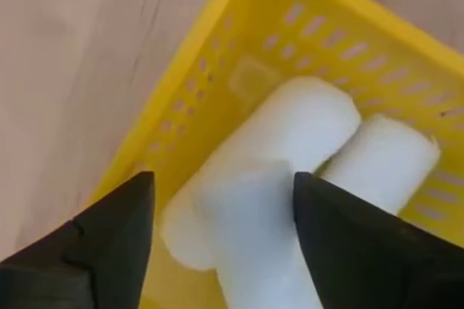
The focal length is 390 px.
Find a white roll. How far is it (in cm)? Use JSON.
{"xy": [384, 163], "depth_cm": 12.4}
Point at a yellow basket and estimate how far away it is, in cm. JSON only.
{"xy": [286, 25], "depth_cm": 12.2}
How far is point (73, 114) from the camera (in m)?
0.16
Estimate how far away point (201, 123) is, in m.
0.15
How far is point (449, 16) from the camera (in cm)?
15.3
